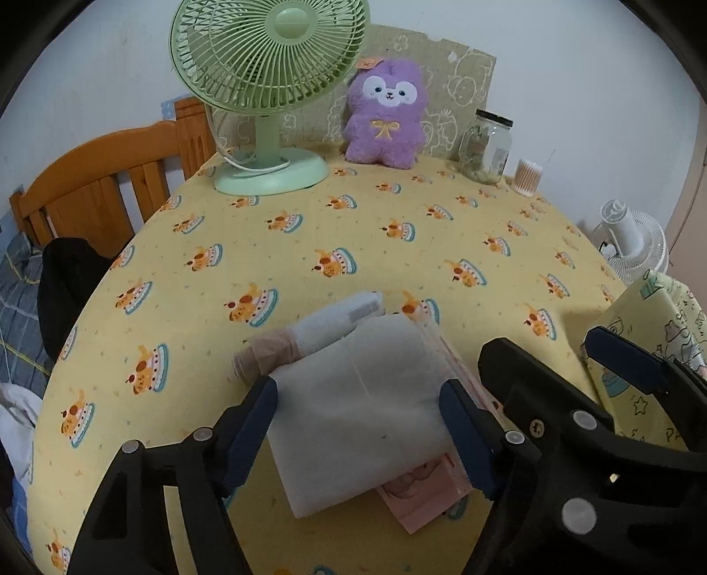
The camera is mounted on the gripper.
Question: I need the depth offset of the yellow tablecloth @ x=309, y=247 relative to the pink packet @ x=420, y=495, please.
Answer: About 132 mm

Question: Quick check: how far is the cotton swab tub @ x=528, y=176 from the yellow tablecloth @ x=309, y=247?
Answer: About 472 mm

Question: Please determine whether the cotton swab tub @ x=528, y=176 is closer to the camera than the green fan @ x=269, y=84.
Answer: No

